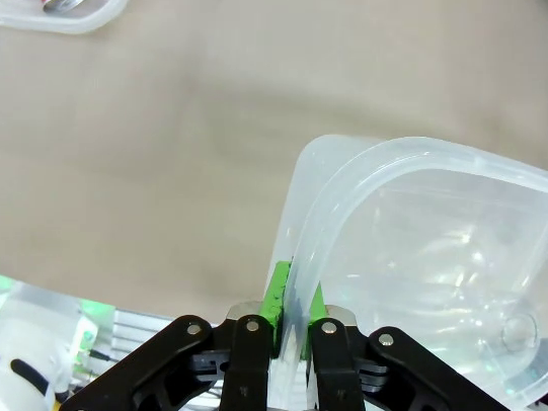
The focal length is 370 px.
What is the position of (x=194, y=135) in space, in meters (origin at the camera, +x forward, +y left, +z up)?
(0.335, 0.074, 0.066)

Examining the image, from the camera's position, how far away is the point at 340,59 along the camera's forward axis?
13.26 inches

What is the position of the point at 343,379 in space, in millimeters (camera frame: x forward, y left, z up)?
(85, -18, -44)

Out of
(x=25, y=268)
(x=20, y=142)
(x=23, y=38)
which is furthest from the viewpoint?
(x=25, y=268)

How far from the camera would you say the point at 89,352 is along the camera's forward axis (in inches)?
19.85

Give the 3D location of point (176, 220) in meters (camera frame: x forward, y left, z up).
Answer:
(0.361, 0.098, -0.015)

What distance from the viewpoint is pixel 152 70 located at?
12.01 inches

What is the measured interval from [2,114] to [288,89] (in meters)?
0.287

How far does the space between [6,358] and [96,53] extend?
36.9 centimetres

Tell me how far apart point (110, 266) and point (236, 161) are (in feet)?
0.577

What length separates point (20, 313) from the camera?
0.421m

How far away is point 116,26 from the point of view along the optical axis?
0.284 metres

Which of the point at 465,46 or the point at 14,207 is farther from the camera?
the point at 465,46

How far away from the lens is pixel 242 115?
0.338m

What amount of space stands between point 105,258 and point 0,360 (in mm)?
205

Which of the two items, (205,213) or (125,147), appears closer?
(125,147)

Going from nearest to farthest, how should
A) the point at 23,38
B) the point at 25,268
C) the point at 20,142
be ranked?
the point at 23,38 → the point at 20,142 → the point at 25,268

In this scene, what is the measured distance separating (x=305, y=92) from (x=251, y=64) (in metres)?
0.059

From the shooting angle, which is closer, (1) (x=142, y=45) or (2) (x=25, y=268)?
(1) (x=142, y=45)

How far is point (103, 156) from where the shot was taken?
323mm

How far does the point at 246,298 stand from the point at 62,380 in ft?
1.048

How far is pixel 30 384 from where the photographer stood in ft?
1.089

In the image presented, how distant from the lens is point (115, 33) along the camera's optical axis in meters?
0.286
